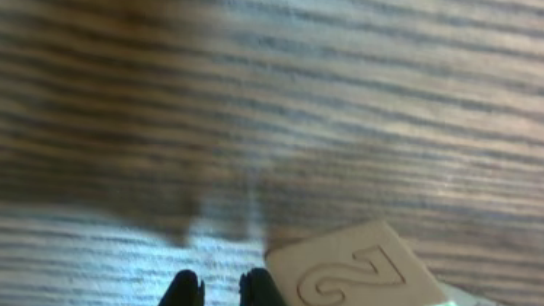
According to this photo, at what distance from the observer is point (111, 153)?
95 mm

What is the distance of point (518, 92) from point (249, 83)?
6.0 cm

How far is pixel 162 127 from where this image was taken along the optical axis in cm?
9.6

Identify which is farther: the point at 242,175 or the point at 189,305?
the point at 242,175

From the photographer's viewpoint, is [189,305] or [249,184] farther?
[249,184]

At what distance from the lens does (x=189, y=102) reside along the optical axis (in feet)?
0.311

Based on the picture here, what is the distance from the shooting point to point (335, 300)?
9.3 cm

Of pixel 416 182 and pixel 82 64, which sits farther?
pixel 416 182

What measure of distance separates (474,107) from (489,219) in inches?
1.18

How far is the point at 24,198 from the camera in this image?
0.311ft

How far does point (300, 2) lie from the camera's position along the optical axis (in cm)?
9.2

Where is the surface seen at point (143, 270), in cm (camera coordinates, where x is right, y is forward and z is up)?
(-3.0, 10.7, -2.7)

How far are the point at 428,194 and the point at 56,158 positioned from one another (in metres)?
0.084

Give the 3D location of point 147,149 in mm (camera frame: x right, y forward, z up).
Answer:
(-26, 97, 1)

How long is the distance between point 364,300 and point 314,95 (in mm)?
41

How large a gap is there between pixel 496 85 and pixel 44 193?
10.0 centimetres

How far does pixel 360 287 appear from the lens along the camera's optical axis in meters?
0.095

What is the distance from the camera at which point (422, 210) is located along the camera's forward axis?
117 mm

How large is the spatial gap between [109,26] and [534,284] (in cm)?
12.3

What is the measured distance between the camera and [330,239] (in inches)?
4.37

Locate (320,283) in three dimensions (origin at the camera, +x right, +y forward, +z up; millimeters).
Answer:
(9, 98, -26)
